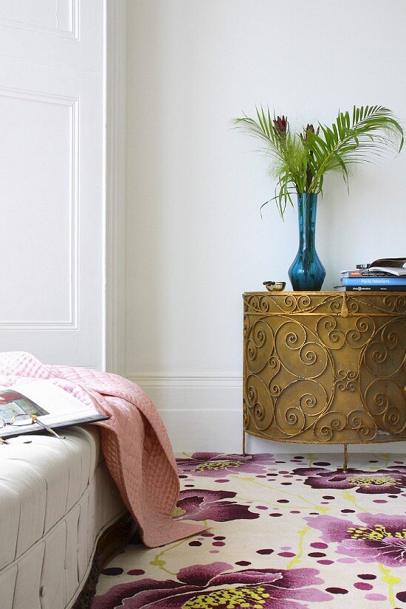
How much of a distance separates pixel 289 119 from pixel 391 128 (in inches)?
19.3

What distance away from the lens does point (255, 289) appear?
11.1ft

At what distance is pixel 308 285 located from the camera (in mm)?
3081

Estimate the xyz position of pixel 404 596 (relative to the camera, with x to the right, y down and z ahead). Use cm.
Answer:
(46, 67, 159)

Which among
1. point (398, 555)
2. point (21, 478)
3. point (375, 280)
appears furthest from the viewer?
point (375, 280)

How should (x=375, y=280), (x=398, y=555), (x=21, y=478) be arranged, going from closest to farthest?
(x=21, y=478), (x=398, y=555), (x=375, y=280)

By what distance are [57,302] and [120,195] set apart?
62 cm

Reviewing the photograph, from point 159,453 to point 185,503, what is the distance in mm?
340

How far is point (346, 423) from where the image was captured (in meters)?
2.91

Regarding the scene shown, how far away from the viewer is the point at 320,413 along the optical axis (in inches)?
115

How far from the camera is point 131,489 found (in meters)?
1.79

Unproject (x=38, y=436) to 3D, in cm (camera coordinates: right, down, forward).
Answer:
(-34, 27, 144)

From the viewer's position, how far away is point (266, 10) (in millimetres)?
3418

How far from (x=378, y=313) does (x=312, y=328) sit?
0.29 metres

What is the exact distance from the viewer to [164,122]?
11.2 feet

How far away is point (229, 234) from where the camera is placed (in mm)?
3407

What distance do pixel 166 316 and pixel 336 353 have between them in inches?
35.0

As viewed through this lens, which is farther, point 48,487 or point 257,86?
point 257,86

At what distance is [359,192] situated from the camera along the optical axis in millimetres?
3394

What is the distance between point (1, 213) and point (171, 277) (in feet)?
2.85

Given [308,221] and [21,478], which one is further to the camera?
[308,221]

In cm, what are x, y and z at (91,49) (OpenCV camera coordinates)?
(-49, -111, 308)

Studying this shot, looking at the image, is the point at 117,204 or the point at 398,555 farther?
the point at 117,204
